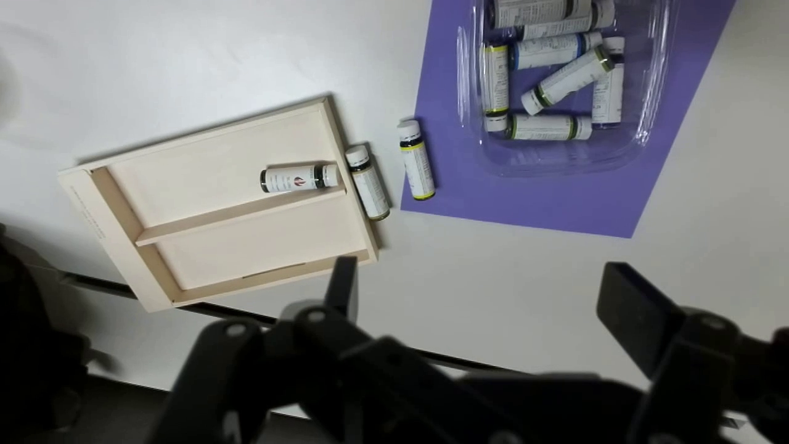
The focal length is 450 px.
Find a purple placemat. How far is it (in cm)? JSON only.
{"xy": [593, 204], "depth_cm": 48.5}
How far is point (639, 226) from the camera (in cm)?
50.0
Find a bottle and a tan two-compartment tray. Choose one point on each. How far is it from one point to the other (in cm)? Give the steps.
Bottle: pixel (362, 170), depth ≈ 45.2 cm
Tan two-compartment tray: pixel (204, 238), depth ≈ 51.1 cm
Gap in the image plane ≈ 19.6 cm
Depth gap = 51.1 - 45.2 = 5.9 cm
Total distance = √(gap in the image plane² + depth gap²) = √(19.6² + 5.9²) = 20.5 cm
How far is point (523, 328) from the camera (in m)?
0.572
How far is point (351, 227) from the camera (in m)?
0.500
